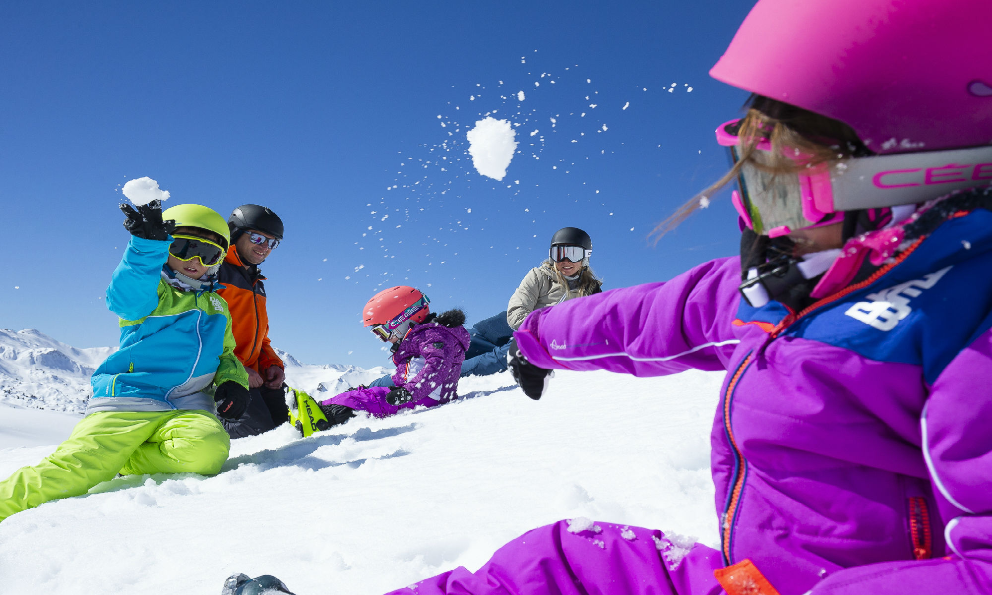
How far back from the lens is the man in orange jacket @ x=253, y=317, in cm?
About 239 centimeters from the camera.
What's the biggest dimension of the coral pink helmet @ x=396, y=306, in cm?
Looks like 29 centimeters.
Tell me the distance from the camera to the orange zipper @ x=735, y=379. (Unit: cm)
That's 69 centimeters.
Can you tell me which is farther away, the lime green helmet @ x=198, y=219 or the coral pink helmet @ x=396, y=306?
The farther one is the coral pink helmet.
